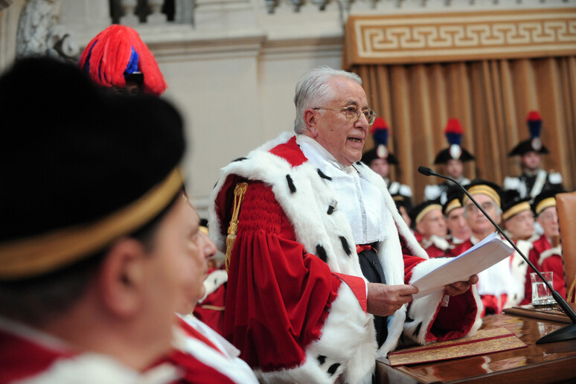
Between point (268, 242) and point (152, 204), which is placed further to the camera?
point (268, 242)

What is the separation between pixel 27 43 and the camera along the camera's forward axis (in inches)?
222

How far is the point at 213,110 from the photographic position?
19.3 feet

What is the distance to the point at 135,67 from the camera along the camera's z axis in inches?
93.4

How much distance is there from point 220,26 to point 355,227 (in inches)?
164

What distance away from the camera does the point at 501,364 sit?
157 cm

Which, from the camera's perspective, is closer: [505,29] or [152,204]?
[152,204]

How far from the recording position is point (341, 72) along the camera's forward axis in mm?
2518

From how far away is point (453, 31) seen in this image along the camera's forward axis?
20.7 feet

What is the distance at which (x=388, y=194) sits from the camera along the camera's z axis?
2.56 meters

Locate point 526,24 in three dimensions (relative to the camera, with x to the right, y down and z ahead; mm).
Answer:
(2653, -1859, 6359)

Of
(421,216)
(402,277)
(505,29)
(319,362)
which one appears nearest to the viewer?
(319,362)

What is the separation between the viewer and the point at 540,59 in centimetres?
658

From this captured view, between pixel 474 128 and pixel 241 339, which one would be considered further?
pixel 474 128

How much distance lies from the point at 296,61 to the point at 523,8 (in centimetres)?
262

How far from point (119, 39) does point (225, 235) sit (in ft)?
3.06

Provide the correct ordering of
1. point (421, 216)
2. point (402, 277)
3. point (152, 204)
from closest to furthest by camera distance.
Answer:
point (152, 204), point (402, 277), point (421, 216)

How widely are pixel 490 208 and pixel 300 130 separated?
2.33 metres

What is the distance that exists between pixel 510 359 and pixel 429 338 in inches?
22.7

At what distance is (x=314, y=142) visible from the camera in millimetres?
2422

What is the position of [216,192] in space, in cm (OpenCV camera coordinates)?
(-29, 0, 228)

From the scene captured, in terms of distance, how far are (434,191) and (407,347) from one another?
403cm

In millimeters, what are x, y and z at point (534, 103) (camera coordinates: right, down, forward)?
(2834, -1013, 6566)
